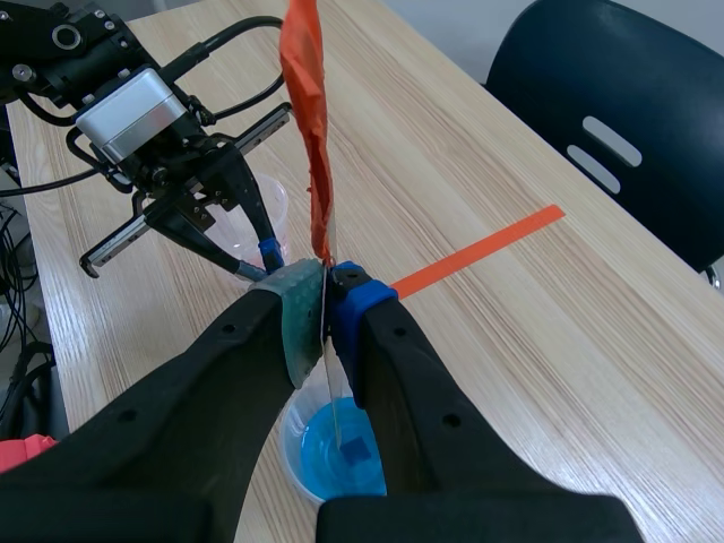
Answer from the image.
- pixel (656, 294)–the blue solution located at (337, 462) distance: 34.6 cm.
- pixel (351, 460)–pixel (175, 395) distance: 31.0 cm.
- pixel (406, 108)–pixel (655, 294) distance: 37.0 cm.
- pixel (23, 384)–pixel (626, 332) distance: 80.0 cm.
- the blue solution located at (337, 462) camera range: 34.9 cm.
- deeper of pixel (626, 332) and pixel (23, 384): Pixel (23, 384).
- pixel (655, 294) farther than pixel (351, 460) by: 8.5 cm.
